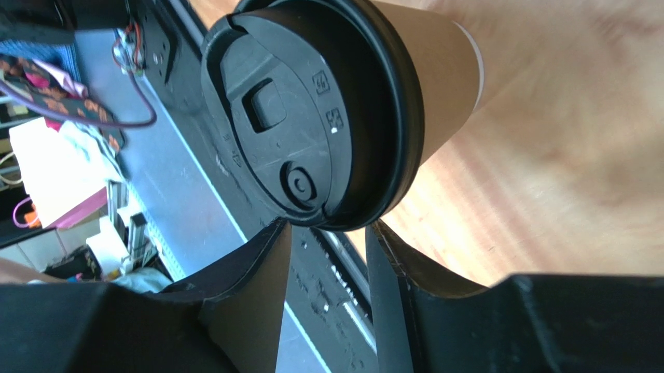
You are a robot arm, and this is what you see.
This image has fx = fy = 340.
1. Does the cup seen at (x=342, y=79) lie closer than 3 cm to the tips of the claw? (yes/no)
No.
